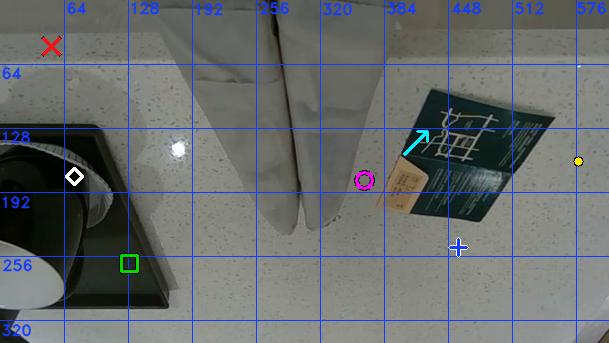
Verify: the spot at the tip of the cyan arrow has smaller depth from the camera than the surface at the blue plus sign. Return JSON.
{"answer": true}
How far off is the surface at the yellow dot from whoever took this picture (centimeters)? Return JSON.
{"answer_cm": 38}
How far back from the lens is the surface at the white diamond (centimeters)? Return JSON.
{"answer_cm": 38}
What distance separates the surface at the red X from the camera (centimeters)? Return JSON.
{"answer_cm": 35}
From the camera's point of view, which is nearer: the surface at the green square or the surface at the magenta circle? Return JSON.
{"answer": "surface at the magenta circle"}
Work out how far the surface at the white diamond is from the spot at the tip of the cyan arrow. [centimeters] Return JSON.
{"answer_cm": 26}
